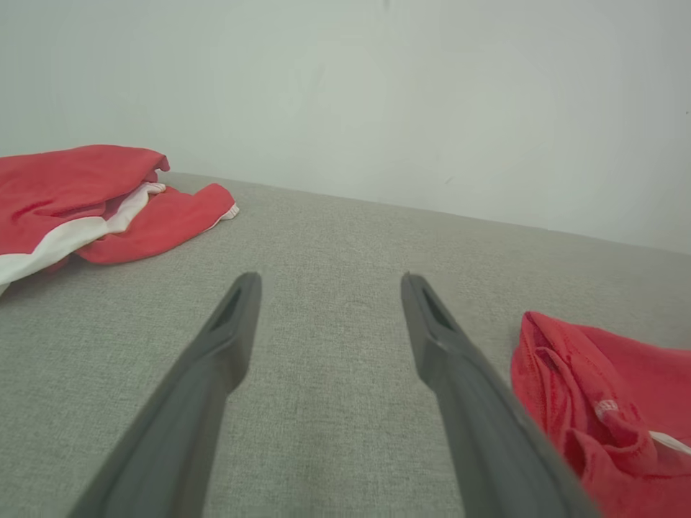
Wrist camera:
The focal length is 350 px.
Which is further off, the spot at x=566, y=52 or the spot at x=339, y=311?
spot at x=566, y=52
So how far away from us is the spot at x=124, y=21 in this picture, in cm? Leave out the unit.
50.7
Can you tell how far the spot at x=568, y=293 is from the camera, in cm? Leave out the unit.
34.6
